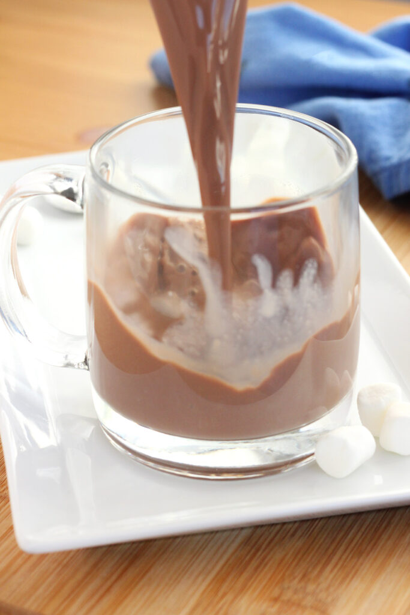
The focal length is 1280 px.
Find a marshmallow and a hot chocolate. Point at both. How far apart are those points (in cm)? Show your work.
Marshmallow: at (344, 450), depth ≈ 37.7 cm
Hot chocolate: at (220, 335), depth ≈ 36.3 cm
Gap across the image ≈ 5.0 cm
Depth gap = 37.7 − 36.3 = 1.4 cm
Straight-line distance = √(gap across the image² + depth gap²) = √(5.0² + 1.4²) = 5.2 cm
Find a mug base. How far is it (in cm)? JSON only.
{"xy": [219, 450], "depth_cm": 37.9}
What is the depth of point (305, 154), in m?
0.401
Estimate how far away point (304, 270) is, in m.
0.363
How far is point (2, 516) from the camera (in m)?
0.386
